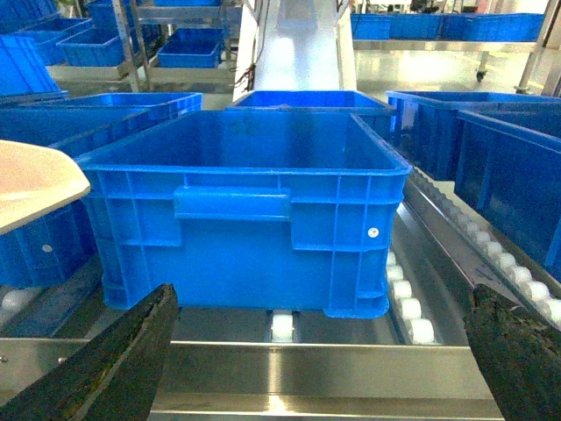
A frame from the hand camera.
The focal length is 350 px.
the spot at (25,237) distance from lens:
16 in
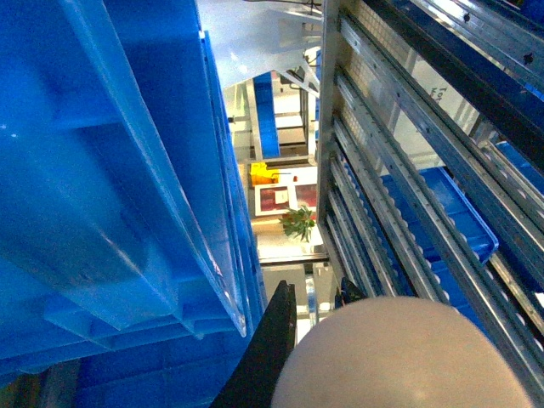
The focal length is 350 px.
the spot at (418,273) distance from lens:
25 in
